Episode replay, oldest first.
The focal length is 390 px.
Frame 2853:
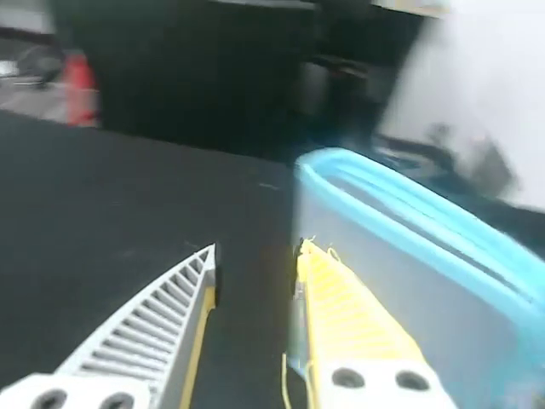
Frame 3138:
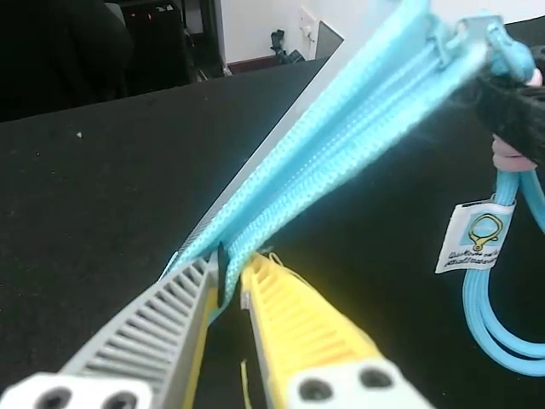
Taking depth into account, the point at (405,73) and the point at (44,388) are 10.7 centimetres apart.
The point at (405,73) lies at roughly 10.3 centimetres from the camera.
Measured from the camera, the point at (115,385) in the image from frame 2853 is 7.1 centimetres away.
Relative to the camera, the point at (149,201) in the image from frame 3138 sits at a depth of 34.7 centimetres.
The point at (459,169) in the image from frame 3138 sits 36.0 centimetres from the camera.
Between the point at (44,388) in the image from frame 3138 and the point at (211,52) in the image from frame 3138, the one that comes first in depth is the point at (44,388) in the image from frame 3138.
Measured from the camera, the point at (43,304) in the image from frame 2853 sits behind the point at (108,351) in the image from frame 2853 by 27.7 centimetres.
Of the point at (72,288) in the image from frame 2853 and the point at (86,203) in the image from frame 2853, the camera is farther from the point at (86,203) in the image from frame 2853.
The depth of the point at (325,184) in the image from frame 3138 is 10.9 centimetres.
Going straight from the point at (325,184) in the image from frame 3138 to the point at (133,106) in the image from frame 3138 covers 40.7 centimetres.
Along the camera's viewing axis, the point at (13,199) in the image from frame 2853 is 46.5 centimetres out.
